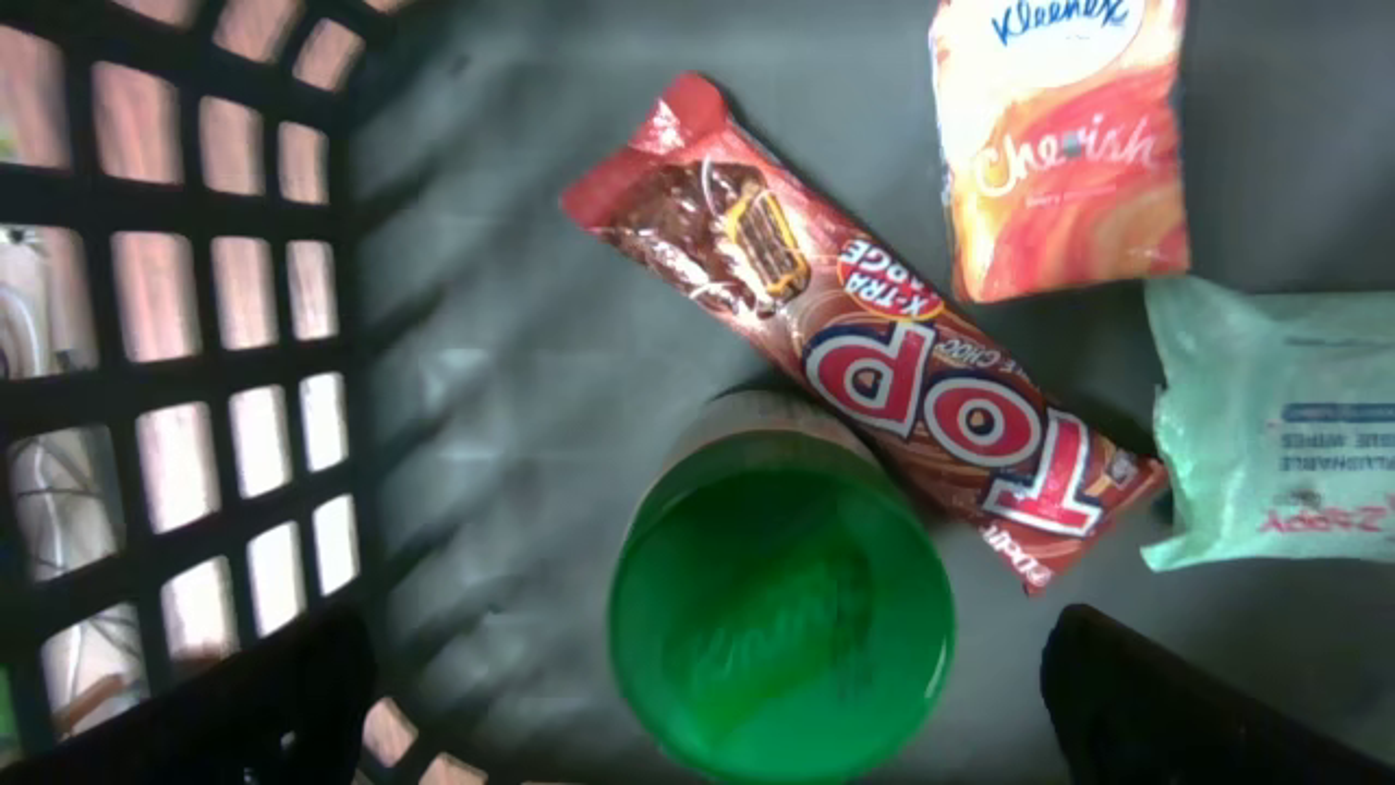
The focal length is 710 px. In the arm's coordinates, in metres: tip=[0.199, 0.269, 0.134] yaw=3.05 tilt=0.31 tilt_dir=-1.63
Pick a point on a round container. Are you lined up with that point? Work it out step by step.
Round container: at (781, 600)
Going straight down, the gripper lands at: (698, 555)
Gap right in the picture ≈ 0.015 m
Gap up in the picture ≈ -0.009 m
Picture right, in the arm's axes = (cos(yaw), sin(yaw)) = (cos(3.05), sin(3.05)) = (-0.996, 0.091)
Picture up, in the arm's axes = (-sin(yaw), cos(yaw)) = (-0.091, -0.996)
Move = gap right * picture right + gap up * picture up = 0.015 * (-0.996, 0.091) + (-0.009) * (-0.091, -0.996) = (-0.014, 0.010) m
Goal = tip + move = (0.199, 0.269) + (-0.014, 0.010) = (0.185, 0.279) m
Distance to move = sqrt((-0.014)^2 + 0.010^2) = 0.017 m
Lined up (within 0.02 m)? 0.017 < 0.02, so yes
